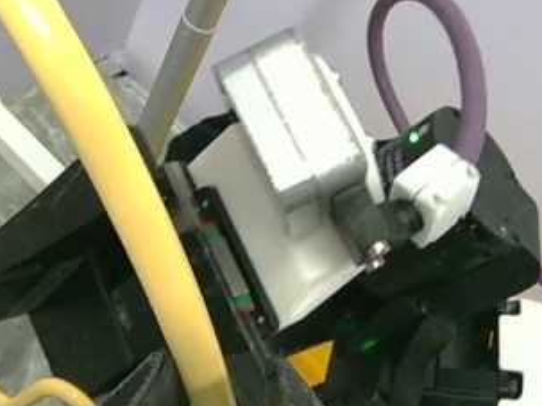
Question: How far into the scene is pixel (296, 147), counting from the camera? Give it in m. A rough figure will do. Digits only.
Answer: 0.17

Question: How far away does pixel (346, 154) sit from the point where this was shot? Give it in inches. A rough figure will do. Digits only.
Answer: 7

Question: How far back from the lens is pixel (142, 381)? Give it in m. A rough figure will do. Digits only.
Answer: 0.12

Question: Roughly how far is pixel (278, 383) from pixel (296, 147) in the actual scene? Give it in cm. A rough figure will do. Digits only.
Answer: 6

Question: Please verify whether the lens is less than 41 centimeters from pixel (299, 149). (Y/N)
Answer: Y

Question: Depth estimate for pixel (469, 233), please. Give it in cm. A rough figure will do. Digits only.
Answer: 24

